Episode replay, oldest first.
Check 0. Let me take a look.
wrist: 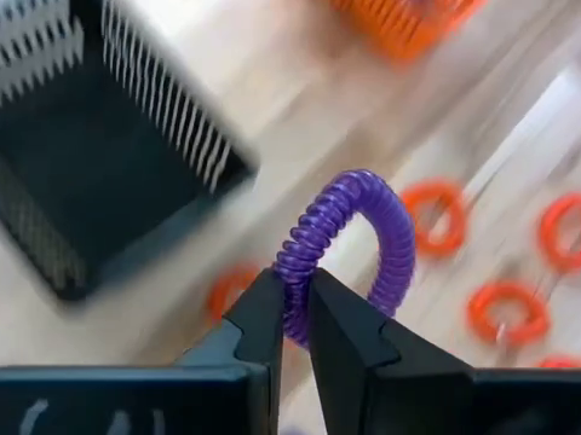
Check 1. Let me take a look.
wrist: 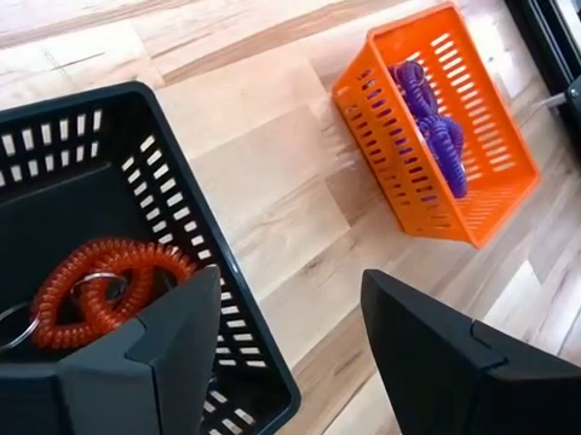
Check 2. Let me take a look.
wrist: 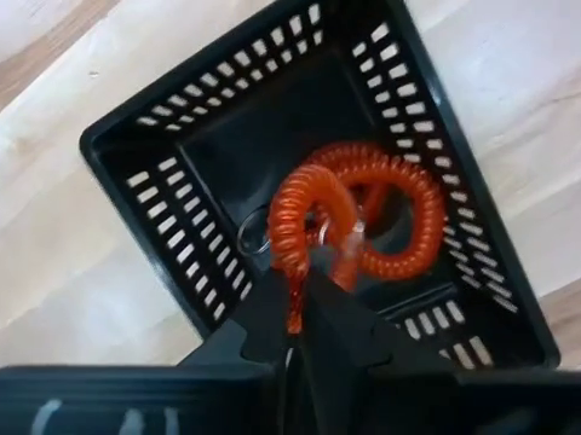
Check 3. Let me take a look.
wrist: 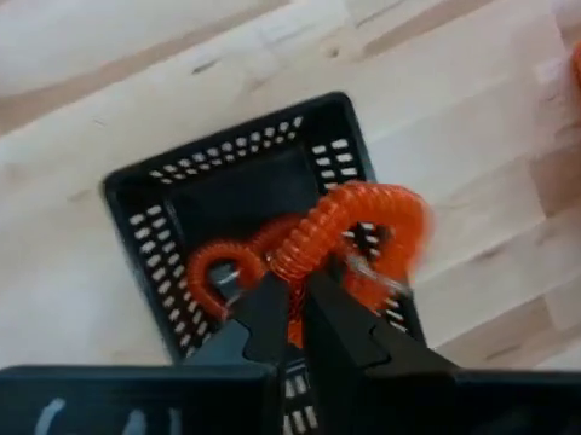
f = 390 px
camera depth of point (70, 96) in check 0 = 24 cm
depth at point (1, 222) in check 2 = 20 cm
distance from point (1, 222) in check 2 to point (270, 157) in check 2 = 15 cm
